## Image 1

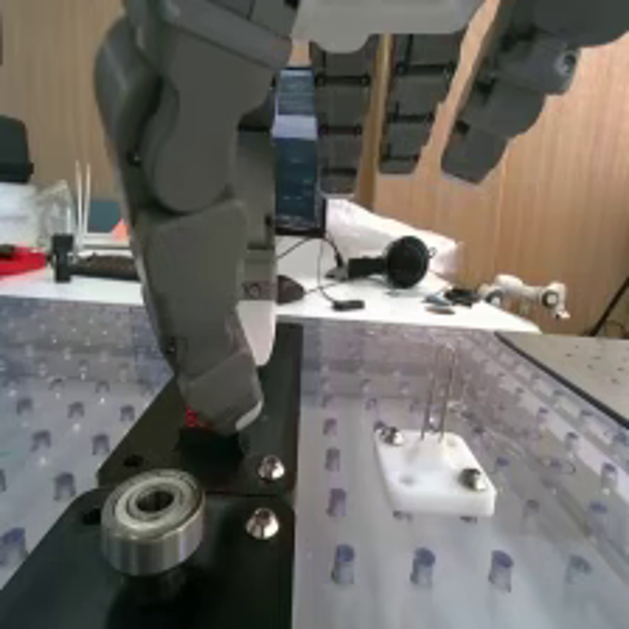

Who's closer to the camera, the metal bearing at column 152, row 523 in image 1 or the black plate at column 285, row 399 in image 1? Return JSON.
{"answer": "metal bearing"}
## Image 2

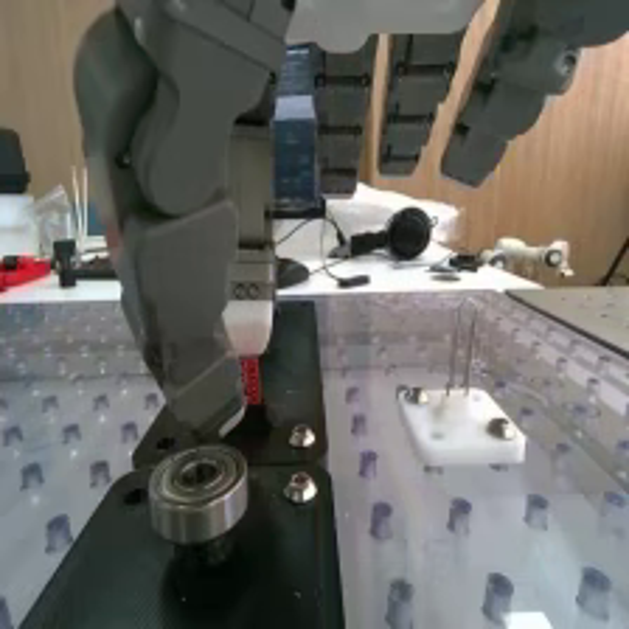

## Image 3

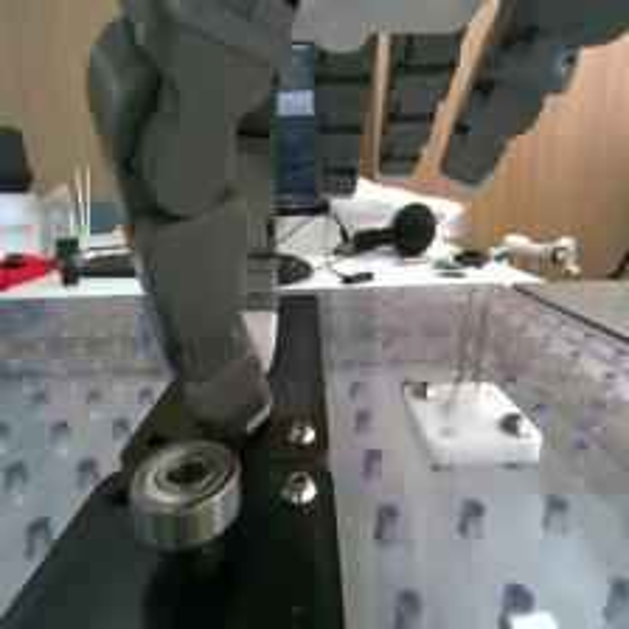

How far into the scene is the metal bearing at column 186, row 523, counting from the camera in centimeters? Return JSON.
{"answer_cm": 7.8}
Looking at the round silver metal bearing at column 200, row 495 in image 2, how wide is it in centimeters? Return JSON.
{"answer_cm": 2.3}
